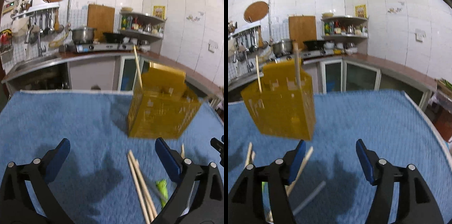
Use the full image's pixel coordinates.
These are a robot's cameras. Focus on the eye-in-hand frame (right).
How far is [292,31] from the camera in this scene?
1068mm

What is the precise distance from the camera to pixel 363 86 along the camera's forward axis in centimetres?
119.8

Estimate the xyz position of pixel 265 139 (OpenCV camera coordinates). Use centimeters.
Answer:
(-18.7, 7.1, 21.2)

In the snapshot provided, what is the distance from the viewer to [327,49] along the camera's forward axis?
113.8cm

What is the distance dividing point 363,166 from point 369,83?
1.116 m

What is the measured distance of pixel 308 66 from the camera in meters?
1.071

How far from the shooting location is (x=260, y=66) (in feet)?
3.381

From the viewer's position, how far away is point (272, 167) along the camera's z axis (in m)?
0.060

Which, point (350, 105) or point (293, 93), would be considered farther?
point (350, 105)

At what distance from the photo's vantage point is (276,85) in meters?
0.224

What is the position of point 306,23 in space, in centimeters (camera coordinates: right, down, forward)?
(-45.5, -132.7, 112.1)

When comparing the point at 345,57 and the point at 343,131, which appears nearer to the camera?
the point at 343,131

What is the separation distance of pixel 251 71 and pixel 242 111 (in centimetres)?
107.4

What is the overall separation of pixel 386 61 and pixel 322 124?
1258 millimetres

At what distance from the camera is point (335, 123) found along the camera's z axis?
0.277m

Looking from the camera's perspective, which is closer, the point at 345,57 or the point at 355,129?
the point at 355,129

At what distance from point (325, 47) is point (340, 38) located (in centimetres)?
49.8

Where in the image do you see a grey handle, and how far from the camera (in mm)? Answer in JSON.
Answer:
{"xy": [311, 196], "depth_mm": 130}
